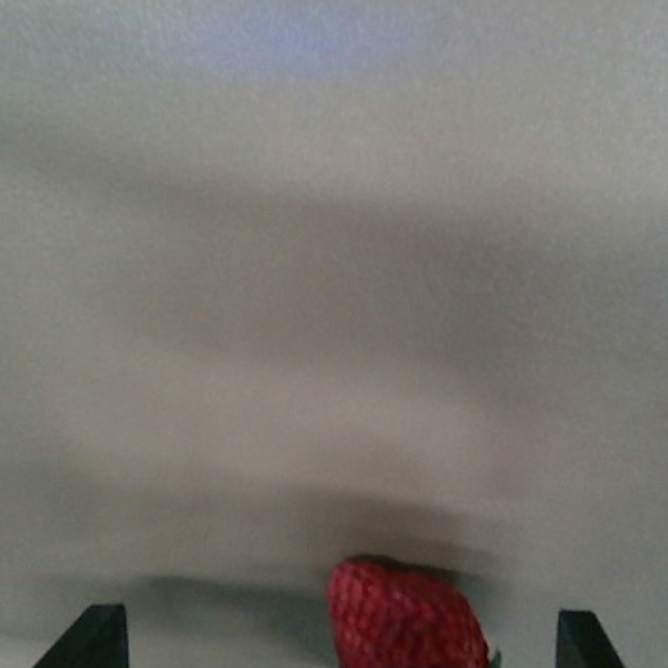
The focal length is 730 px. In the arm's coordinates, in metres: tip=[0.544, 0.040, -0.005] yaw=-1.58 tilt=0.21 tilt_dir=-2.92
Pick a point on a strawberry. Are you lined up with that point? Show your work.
Strawberry: at (416, 663)
Spot straight below the gripper: (349, 625)
Offset right in the picture ~ 0.013 m
Offset up in the picture ~ 0.007 m (measured in the arm's xy plane; from this camera angle, the point appears below the landing spot)
Picture right, in the arm's axes = (cos(yaw), sin(yaw)) = (cos(-1.58), sin(-1.58)) = (-0.009, -1.000)
Picture up, in the arm's axes = (-sin(yaw), cos(yaw)) = (1.000, -0.009)
Move = offset right * picture right + offset up * picture up = 0.013 * (-0.009, -1.000) + 0.007 * (1.000, -0.009) = (0.007, -0.013) m
Target = tip + move = (0.544, 0.040) + (0.007, -0.013) = (0.551, 0.027) m
Distance to move = sqrt(0.007**2 + (-0.013)**2) = 0.015 m
Lined up (within 0.02 m)? 0.015 < 0.02, so yes
